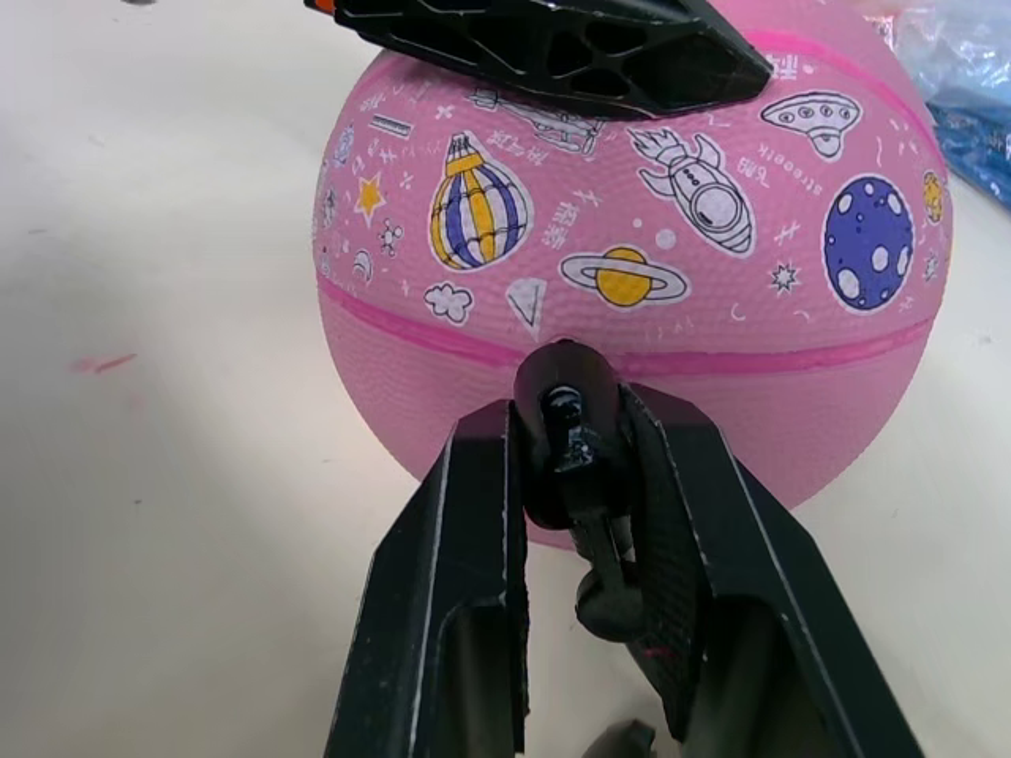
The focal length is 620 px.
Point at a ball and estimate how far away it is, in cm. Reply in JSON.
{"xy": [634, 239], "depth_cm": 10.3}
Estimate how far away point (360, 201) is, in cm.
12.4
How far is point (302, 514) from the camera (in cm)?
20.9
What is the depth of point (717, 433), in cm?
7.8
